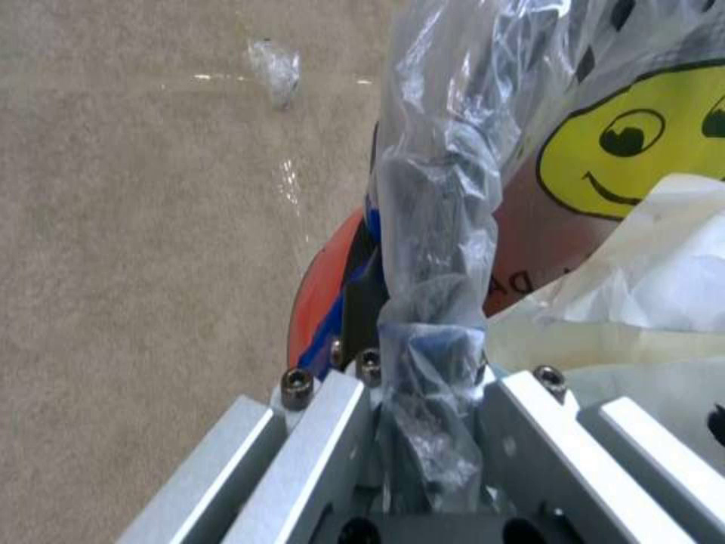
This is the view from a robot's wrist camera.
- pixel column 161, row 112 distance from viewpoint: 0.57 metres
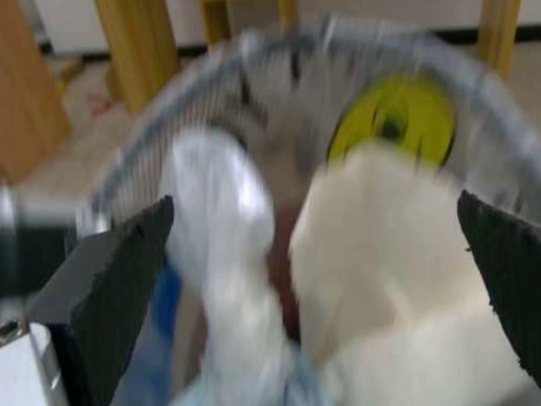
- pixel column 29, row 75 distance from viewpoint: 1.30 metres
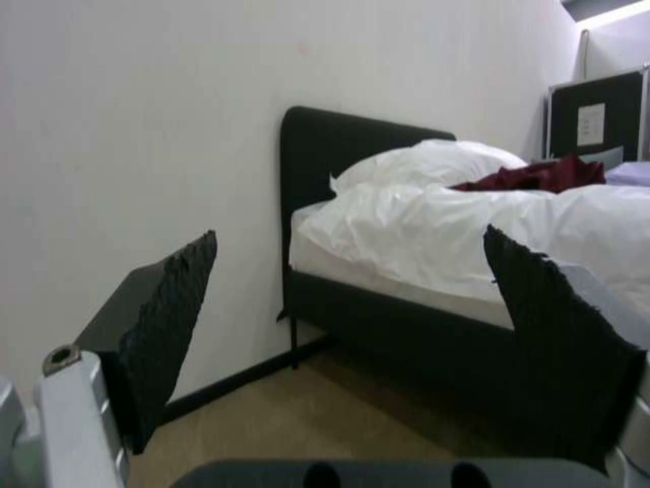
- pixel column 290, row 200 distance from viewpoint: 1.34 metres
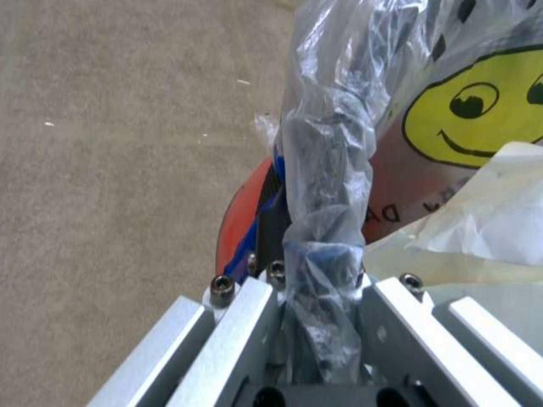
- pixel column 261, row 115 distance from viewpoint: 0.78 metres
